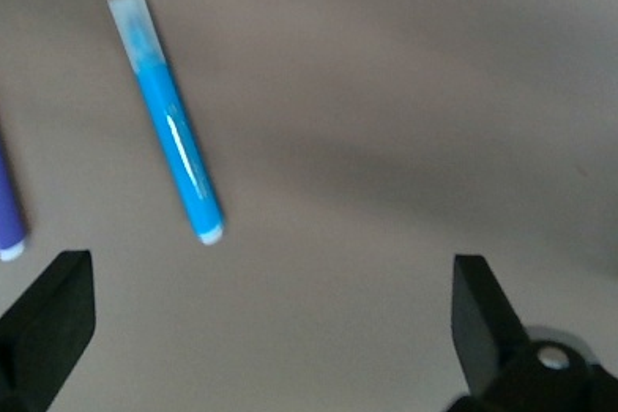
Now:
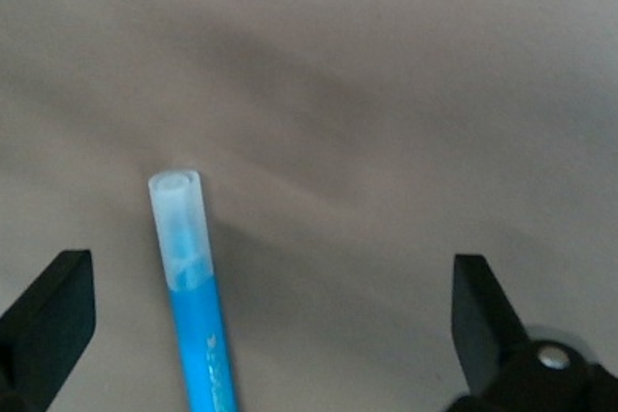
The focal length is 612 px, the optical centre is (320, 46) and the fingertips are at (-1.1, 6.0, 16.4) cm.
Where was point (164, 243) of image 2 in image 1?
[125, 40]
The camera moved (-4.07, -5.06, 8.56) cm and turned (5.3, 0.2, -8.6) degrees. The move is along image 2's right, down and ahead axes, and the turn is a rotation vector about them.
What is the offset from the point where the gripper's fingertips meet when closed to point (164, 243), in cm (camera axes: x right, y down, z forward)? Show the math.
In image 1: (125, 40)
Lens distortion: small
Without the rotation = (125, 40) rotated by (-5.3, -0.2, 8.6) degrees = (121, 67)
Parallax in y = 67 - 243 = -176 px
Pixels from centre = 67 - 46 = 21 px
Depth = (focal length · move down - pixels from centre · move ahead) / parallax = (612 · (-5.06) - 21 · 8.56) / (-176) = (-3096.72 - 179.76) / (-176) = -3276.48 / (-176) = 18.6 cm
Right of the camera = (x - centre x) · depth / focal length = (164 - 320) · 18.6 / 612 = -4.7 cm
Down from the camera = (y - centre y) · depth / focal length = (243 - 46) · 18.6 / 612 = 6.0 cm
Offset = (right, down, depth) - fingertips = (-4.7, 6.0, 18.6) - (-1.1, 6.0, 16.4) = (-3.6, 0.0, 2.2) cm
Would the fingertips close on that exact spot? no
